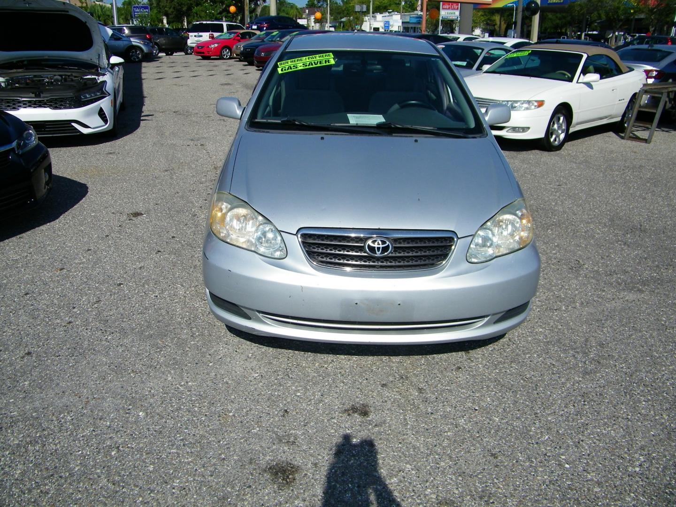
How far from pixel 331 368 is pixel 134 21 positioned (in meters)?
62.2

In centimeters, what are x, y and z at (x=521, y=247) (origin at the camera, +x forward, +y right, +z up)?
(302, 99, 3)

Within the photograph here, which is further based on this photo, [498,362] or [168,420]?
[498,362]

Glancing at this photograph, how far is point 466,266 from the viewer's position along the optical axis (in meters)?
2.82

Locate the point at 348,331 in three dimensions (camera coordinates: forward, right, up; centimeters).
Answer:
(284, 5, -39)

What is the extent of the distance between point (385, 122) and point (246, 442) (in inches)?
90.5

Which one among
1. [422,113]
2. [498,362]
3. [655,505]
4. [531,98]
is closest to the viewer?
[655,505]

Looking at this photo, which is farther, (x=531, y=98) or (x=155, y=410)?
(x=531, y=98)

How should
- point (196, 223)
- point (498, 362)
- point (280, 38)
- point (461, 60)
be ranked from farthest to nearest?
point (280, 38) > point (461, 60) > point (196, 223) > point (498, 362)

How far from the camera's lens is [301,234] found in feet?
9.20

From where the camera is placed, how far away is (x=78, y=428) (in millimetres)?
2645

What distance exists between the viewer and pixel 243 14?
63.2m

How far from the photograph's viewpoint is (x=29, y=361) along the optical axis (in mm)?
3146

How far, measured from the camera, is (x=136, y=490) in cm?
230

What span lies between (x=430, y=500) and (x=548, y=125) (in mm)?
7261

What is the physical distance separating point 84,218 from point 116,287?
1.69 m

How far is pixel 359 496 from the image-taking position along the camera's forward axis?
90.3 inches

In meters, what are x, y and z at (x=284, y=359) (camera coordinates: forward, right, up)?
(3.22, -0.31, -0.61)

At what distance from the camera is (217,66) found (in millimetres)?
21500

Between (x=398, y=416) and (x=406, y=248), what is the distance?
836mm

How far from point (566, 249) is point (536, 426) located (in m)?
2.55

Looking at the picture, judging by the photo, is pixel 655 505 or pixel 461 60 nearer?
pixel 655 505

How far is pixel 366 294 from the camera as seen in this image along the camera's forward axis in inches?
107
